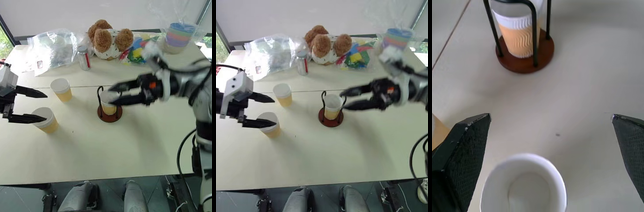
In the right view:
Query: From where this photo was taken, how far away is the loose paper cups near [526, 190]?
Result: approx. 222 millimeters
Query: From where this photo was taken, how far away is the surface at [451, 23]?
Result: approx. 340 millimeters
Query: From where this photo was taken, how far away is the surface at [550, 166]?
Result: approx. 157 millimeters
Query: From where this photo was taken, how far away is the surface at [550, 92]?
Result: approx. 278 millimeters
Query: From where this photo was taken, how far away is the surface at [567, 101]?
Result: approx. 271 millimeters
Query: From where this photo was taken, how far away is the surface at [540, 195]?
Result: approx. 220 millimeters
